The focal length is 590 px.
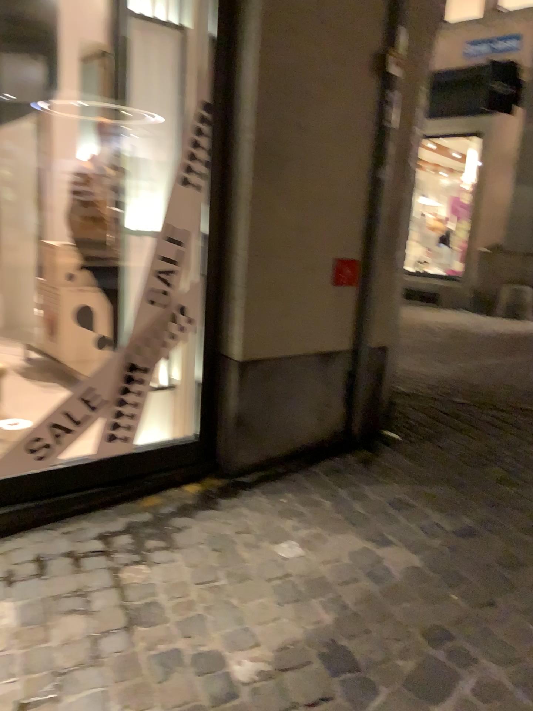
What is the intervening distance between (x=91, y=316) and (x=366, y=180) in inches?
93.0

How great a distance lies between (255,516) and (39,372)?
2.48 meters

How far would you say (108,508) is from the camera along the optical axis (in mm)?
2268

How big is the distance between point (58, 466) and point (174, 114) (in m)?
1.40

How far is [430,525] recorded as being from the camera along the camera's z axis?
216 centimetres

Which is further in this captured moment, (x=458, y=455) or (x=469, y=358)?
(x=469, y=358)

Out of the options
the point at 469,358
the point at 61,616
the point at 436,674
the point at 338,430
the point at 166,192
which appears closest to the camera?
the point at 436,674

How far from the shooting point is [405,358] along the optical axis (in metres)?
4.36

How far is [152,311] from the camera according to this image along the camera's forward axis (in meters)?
2.35

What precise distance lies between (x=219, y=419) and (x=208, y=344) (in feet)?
1.06

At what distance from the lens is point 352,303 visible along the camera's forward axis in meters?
2.82

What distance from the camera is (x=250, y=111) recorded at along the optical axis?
2246 mm

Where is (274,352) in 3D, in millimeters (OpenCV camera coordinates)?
(41, 22, 2598)

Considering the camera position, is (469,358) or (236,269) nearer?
(236,269)

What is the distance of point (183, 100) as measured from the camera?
2229 mm

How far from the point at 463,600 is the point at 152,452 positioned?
4.31 ft

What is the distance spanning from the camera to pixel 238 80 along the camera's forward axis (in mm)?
2207

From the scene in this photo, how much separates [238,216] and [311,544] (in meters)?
1.26

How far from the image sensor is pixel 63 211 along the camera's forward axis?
4.12 metres

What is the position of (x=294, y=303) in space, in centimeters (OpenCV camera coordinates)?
(13, -20, 260)

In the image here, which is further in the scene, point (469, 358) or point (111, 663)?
point (469, 358)

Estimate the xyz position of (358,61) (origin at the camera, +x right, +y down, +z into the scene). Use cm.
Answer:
(40, -123, 253)

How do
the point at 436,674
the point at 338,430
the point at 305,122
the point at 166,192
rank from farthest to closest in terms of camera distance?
1. the point at 338,430
2. the point at 305,122
3. the point at 166,192
4. the point at 436,674
